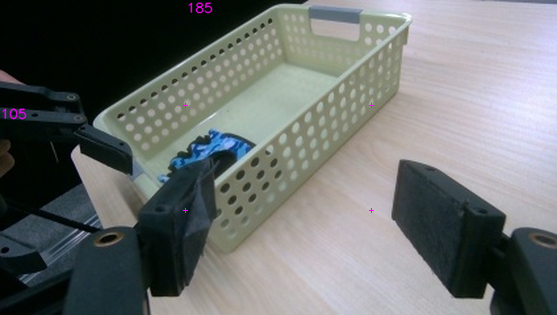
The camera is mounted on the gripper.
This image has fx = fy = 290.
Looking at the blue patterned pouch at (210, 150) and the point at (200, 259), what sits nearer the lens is the point at (200, 259).
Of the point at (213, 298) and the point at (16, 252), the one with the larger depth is the point at (213, 298).
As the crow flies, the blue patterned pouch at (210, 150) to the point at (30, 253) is 7.6 inches.
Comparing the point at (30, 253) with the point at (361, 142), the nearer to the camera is the point at (30, 253).
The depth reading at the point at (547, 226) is 7.8 inches.
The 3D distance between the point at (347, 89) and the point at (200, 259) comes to 7.9 inches.
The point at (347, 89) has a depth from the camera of 10.1 inches.
